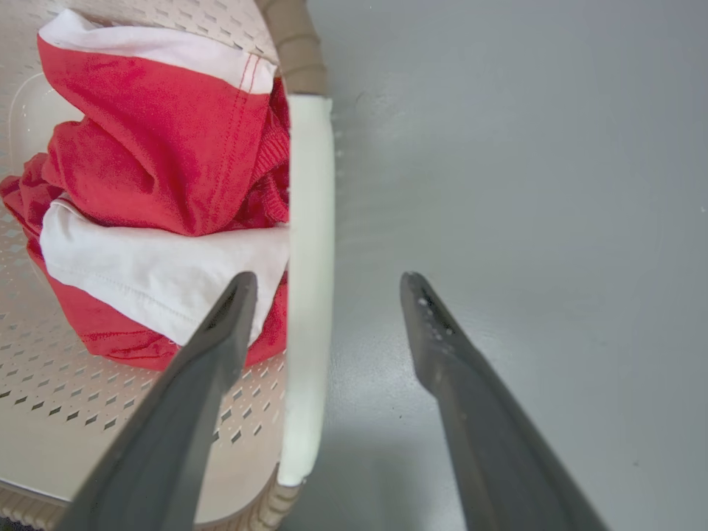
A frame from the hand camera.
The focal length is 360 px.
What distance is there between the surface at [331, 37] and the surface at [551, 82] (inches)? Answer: about 5.6 inches
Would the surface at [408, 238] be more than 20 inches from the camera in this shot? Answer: no
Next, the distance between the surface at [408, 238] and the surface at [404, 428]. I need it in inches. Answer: about 6.1 inches
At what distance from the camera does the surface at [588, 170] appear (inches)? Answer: about 9.8 inches
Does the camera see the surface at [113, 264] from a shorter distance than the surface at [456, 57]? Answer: yes
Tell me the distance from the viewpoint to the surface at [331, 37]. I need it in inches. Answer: about 9.2 inches
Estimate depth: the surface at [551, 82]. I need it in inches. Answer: about 9.3 inches
